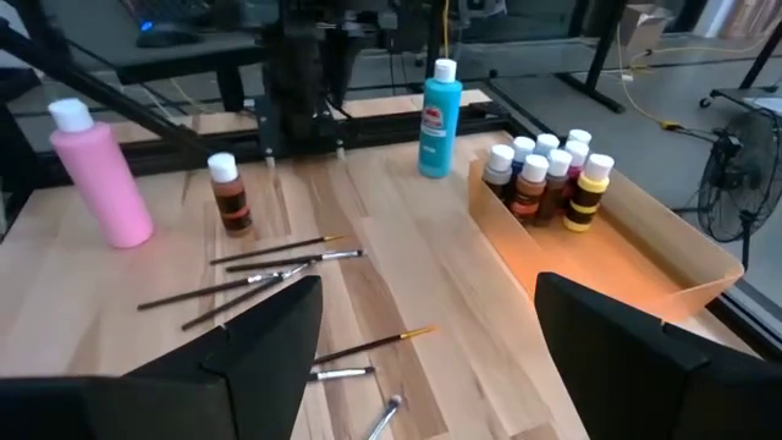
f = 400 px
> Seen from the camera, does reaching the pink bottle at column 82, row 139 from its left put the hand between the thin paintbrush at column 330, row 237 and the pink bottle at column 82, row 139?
no
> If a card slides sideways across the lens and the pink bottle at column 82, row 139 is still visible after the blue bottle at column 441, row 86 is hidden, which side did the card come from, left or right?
right
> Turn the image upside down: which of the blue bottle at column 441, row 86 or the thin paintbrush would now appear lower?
the blue bottle
